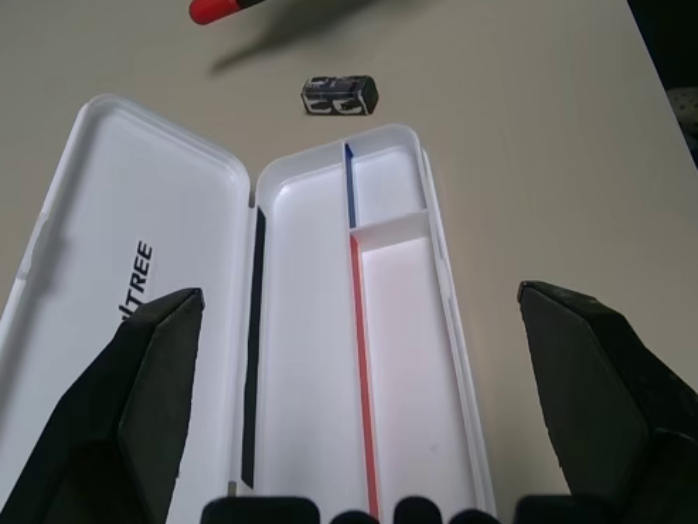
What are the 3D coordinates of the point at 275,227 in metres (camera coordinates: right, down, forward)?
(-0.037, -0.017, 0.284)

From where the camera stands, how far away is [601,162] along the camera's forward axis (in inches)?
9.94

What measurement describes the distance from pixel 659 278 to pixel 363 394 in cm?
11.7

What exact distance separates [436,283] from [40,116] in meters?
0.381

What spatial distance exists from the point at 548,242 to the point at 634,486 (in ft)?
0.545

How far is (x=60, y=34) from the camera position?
0.544m

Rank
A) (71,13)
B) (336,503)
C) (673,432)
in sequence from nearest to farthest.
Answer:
1. (673,432)
2. (336,503)
3. (71,13)

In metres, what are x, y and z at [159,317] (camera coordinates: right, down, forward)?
(-0.036, 0.011, 0.105)

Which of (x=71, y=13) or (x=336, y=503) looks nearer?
(x=336, y=503)

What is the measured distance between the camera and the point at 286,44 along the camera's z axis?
0.394 m

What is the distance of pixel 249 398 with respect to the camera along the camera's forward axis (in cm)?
22.5

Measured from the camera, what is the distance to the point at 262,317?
25.1cm

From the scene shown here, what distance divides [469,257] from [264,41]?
253mm

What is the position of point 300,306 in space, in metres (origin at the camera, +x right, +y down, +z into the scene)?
(-0.022, 0.020, 0.249)

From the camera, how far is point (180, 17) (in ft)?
1.560

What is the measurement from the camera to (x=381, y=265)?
0.251m

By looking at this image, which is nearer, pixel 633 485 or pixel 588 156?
pixel 633 485

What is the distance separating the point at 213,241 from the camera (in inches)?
10.22

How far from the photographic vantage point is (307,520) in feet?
0.202

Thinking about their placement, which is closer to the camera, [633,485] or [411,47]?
[633,485]

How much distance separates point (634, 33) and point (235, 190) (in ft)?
0.718

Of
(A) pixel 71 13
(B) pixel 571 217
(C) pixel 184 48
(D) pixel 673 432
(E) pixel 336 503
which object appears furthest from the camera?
(A) pixel 71 13

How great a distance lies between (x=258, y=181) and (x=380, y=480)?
6.45 inches
